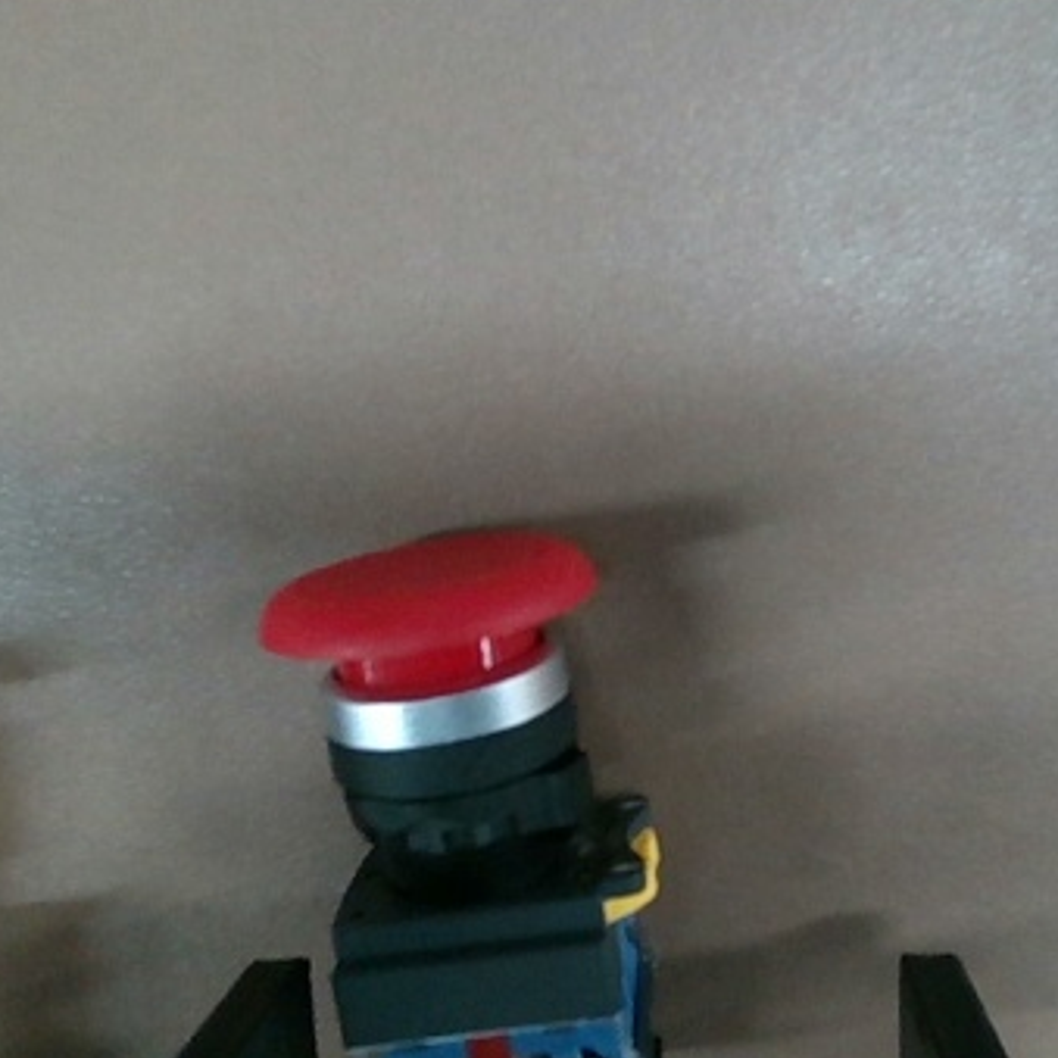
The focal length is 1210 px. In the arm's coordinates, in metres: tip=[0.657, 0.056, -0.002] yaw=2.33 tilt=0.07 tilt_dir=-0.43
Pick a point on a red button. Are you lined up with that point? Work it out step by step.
Red button: pixel (432, 616)
Spot straight below the gripper: (605, 997)
Error right in the image: about -0.016 m
Error up in the image: about 0.056 m
Image right, in the arm's axes = (cos(yaw), sin(yaw)) = (cos(2.33), sin(2.33)) = (-0.688, 0.725)
Image up, in the arm's axes = (-sin(yaw), cos(yaw)) = (-0.725, -0.688)
Move = error right * image right + error up * image up = -0.016 * (-0.688, 0.725) + 0.056 * (-0.725, -0.688) = (-0.030, -0.050) m
Target = tip + move = (0.657, 0.056) + (-0.030, -0.050) = (0.627, 0.006) m
Length of the move = sqrt((-0.030)^2 + (-0.050)^2) = 0.058 m
Lined up (within 0.02 m)? 0.058 >= 0.02, so no
